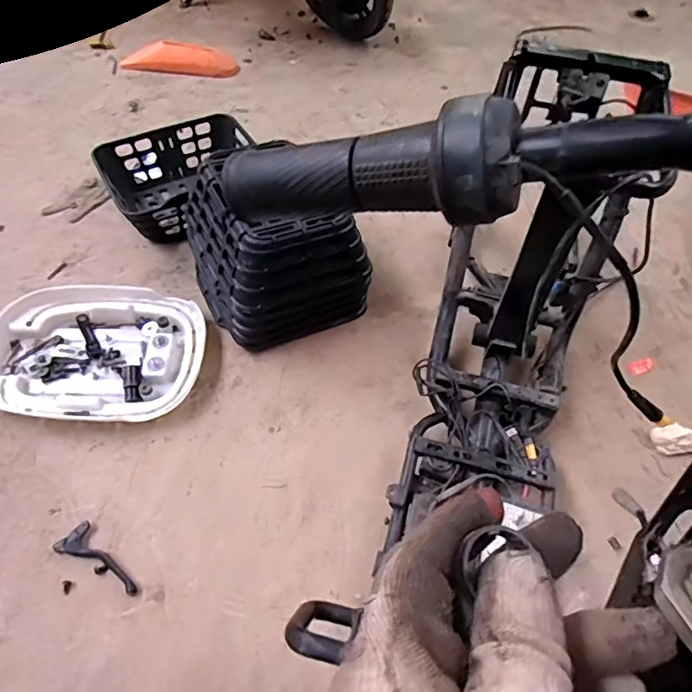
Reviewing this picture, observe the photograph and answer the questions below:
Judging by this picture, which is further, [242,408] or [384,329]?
[384,329]

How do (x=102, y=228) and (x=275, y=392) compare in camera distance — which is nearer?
(x=275, y=392)

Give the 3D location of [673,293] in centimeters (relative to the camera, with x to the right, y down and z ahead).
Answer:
(70.1, -11.3, 112.1)

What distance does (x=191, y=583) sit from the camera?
72.1 cm

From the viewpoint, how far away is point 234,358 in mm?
958

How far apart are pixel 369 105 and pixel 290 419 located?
1.067 meters

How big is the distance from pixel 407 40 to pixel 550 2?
78.3 cm

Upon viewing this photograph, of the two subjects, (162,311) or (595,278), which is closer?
(595,278)

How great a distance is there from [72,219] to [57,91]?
0.599 metres

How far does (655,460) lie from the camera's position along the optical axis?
869mm

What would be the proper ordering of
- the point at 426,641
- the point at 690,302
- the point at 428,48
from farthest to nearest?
the point at 428,48 → the point at 690,302 → the point at 426,641

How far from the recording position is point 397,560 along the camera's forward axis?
0.169 m

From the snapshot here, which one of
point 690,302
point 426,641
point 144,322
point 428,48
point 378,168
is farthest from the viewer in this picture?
point 428,48

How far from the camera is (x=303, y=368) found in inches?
37.46

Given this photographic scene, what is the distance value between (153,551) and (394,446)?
15.38 inches

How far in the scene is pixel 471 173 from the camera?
20.4 centimetres

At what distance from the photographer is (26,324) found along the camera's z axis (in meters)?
0.951

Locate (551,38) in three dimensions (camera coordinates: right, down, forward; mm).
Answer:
(766, -1145, 1945)

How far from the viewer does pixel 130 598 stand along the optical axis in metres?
0.713

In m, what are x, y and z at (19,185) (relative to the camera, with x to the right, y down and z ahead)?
(-0.798, -0.392, 1.278)

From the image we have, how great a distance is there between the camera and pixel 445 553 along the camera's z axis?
0.173 m

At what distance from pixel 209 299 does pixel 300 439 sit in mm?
361

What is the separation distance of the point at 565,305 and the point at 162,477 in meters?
0.721
